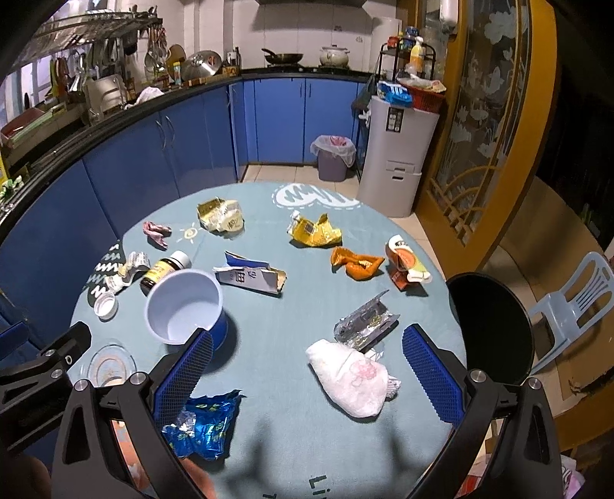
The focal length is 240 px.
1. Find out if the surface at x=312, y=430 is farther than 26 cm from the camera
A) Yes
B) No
B
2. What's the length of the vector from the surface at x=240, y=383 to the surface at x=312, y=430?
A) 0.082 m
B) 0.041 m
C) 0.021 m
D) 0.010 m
A
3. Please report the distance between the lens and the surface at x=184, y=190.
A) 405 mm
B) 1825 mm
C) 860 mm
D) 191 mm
C
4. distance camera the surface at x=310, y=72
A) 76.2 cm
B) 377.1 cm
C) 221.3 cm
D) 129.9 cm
D
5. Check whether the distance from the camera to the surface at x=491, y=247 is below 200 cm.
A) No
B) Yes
B
